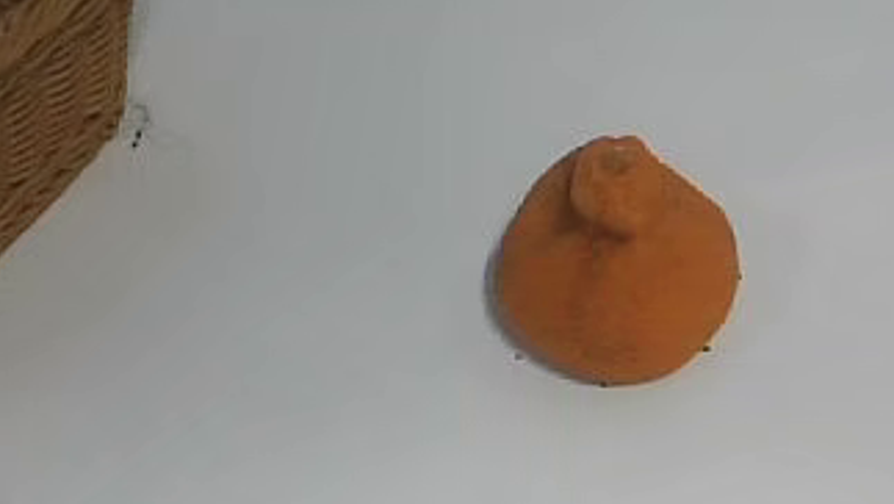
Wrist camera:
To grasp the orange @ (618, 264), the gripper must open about 8.0 cm.
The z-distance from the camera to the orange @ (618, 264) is 44.7 cm.
